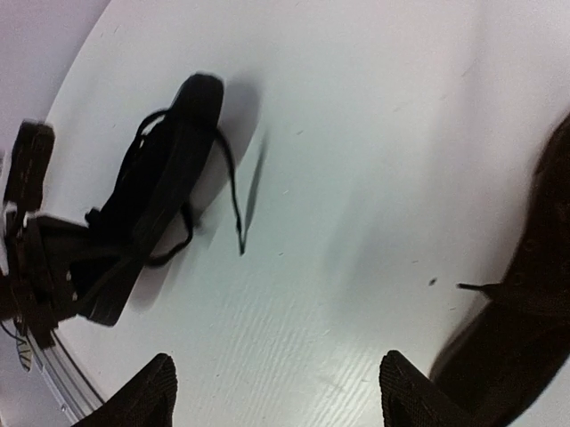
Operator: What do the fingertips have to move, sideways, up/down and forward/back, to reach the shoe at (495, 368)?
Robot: 108 mm right, 34 mm down and 7 mm forward, relative to the hand.
